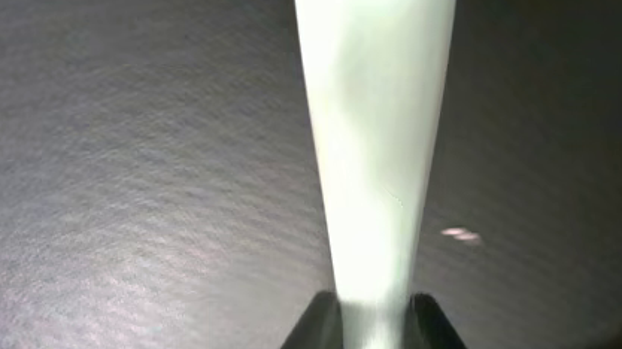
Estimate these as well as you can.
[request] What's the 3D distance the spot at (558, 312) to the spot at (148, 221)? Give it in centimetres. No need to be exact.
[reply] Estimated: 14 cm.
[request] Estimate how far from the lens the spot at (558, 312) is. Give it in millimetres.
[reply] Looks like 170 mm.
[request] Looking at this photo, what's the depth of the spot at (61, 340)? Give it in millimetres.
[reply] The spot at (61, 340) sits about 159 mm away.
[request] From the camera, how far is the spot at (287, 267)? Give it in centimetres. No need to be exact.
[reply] Approximately 15 cm.
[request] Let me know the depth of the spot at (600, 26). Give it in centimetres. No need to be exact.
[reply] Approximately 11 cm.
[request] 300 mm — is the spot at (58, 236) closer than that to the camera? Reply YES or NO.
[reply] YES.
